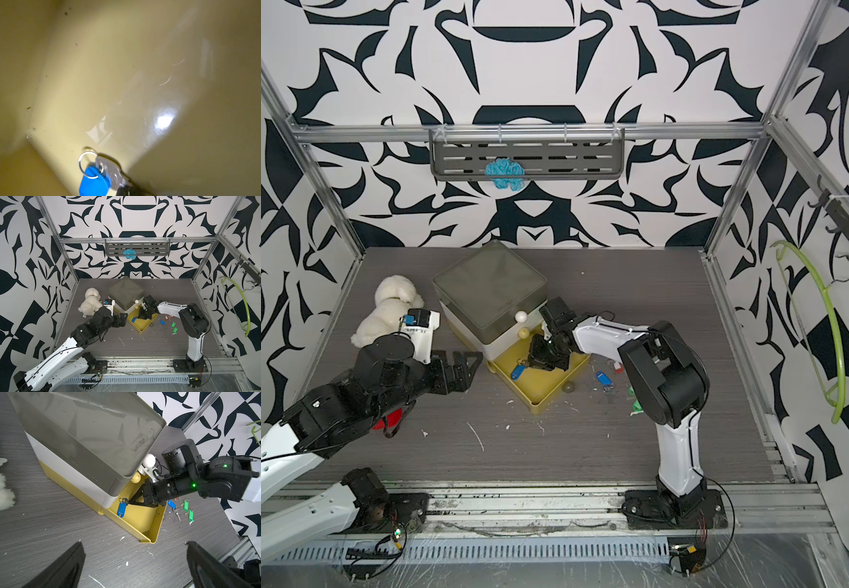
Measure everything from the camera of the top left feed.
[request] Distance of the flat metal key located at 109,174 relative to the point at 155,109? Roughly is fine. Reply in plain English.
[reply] Roughly 57mm.
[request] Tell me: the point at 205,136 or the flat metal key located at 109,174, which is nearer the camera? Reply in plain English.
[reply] The point at 205,136 is in front.
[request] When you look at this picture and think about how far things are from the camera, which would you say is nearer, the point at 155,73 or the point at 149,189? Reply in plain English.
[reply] The point at 155,73 is the nearer one.
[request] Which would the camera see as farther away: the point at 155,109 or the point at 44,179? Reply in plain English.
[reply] It's the point at 44,179.
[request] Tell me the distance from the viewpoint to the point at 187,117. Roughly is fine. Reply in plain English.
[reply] 63mm or so.
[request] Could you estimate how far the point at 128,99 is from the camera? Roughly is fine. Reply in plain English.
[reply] The point at 128,99 sits about 74mm away.
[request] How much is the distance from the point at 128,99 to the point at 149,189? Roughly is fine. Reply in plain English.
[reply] ~52mm
